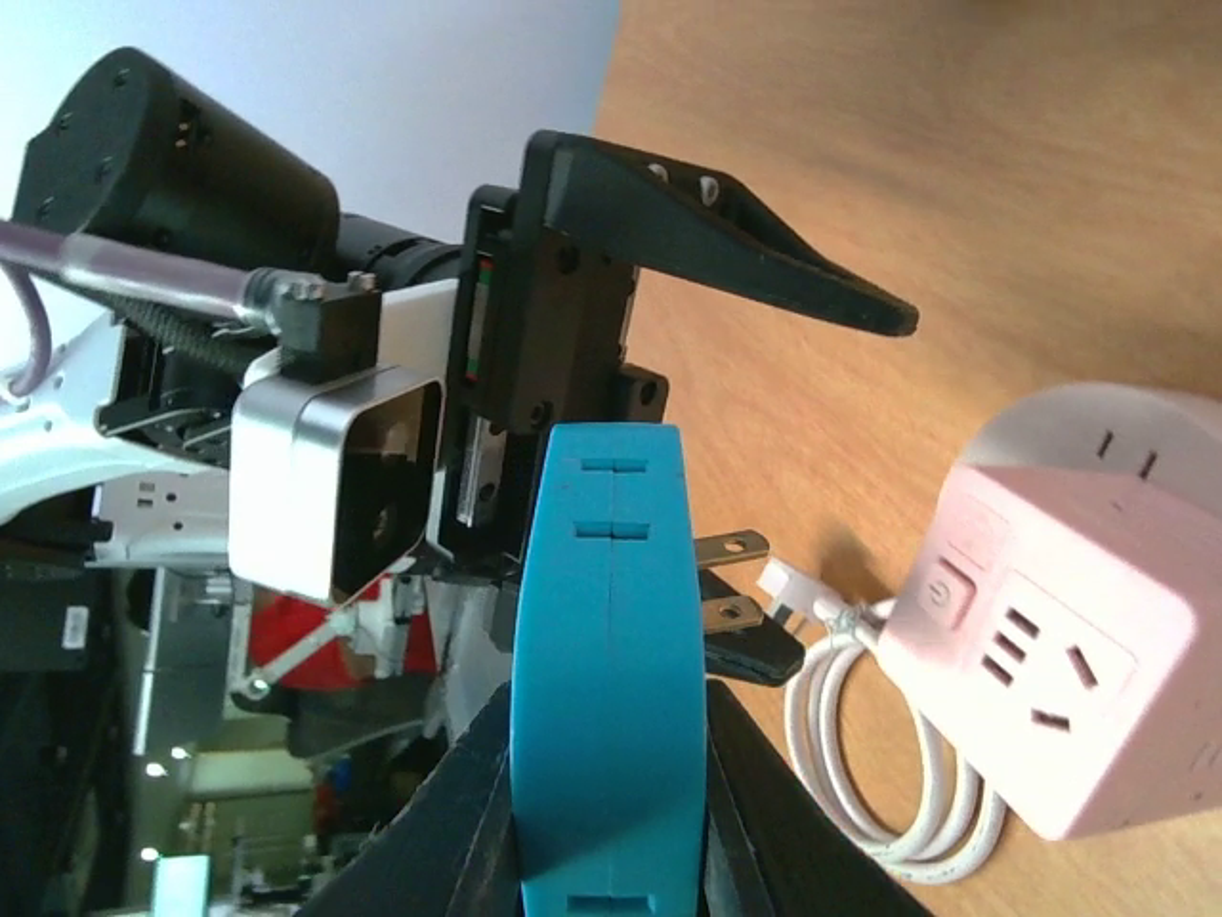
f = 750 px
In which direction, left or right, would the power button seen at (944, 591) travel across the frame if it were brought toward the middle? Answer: Left.
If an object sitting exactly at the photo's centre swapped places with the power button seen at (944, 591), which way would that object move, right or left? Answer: Right.
